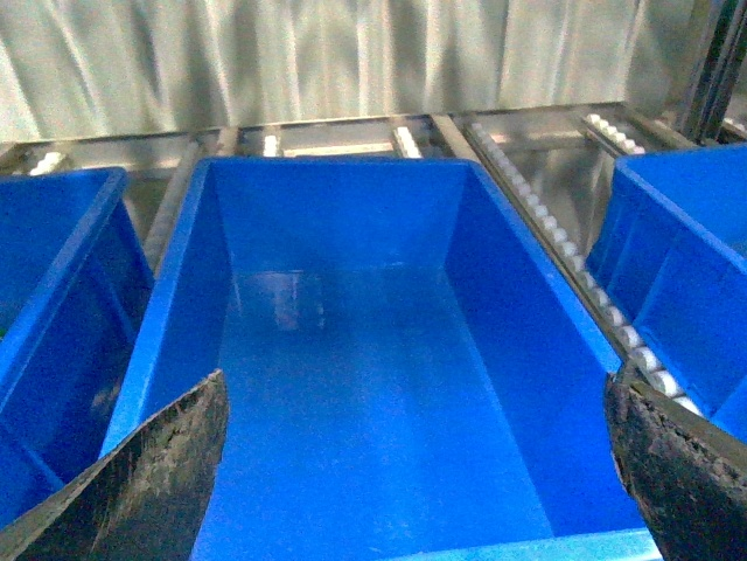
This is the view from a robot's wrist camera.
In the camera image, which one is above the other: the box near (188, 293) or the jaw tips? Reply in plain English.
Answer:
In the camera image, the box near (188, 293) is above the jaw tips.
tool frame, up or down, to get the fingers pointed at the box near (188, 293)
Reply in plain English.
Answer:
To aim directly at the box near (188, 293), the end effector must shift, in its own frame, down.
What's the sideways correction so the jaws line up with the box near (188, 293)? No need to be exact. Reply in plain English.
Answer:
Laterally, the box near (188, 293) lies away from the gripper tips by 18 centimetres to the left.
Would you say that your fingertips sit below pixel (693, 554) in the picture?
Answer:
No.
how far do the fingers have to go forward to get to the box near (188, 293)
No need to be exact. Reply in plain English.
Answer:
The along-axis distance from the fingertips to the box near (188, 293) works out to 29 centimetres.
